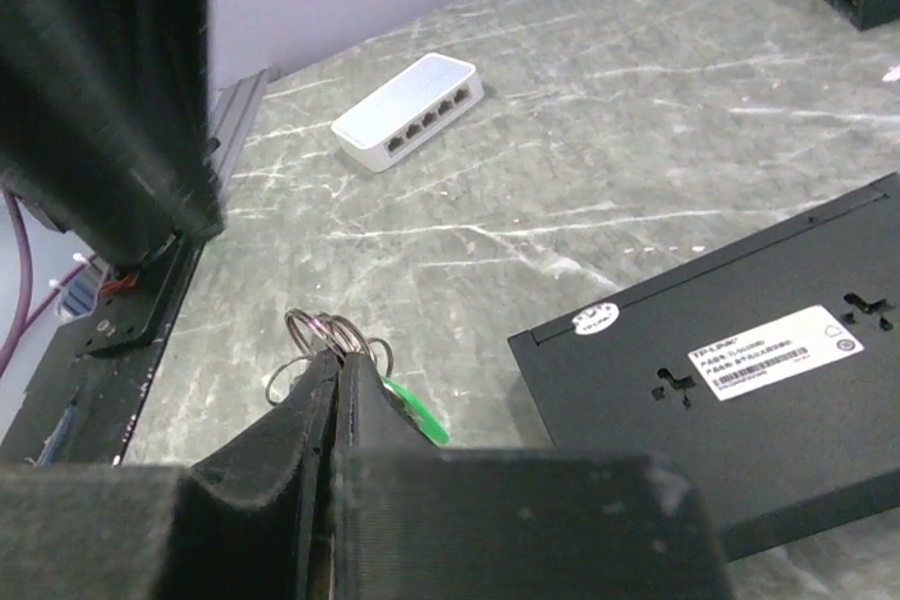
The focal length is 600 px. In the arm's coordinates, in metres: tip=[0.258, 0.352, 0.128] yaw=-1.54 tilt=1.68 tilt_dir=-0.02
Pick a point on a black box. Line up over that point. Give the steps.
Black box: at (739, 377)
Spot straight below the gripper: (484, 551)
Error right in the image ~ 0.101 m
Error up in the image ~ 0.029 m
Image right, in the arm's axes = (cos(yaw), sin(yaw)) = (cos(-1.54), sin(-1.54)) = (0.031, -1.000)
Image up, in the arm's axes = (-sin(yaw), cos(yaw)) = (1.000, 0.031)
Move = error right * image right + error up * image up = 0.101 * (0.031, -1.000) + 0.029 * (1.000, 0.031) = (0.032, -0.100) m
New position = tip + move = (0.258, 0.352) + (0.032, -0.100) = (0.290, 0.252) m
Distance to move = sqrt(0.032**2 + (-0.100)**2) = 0.105 m
Lined up to begin with (within 0.02 m)? 0.105 >= 0.02, so no
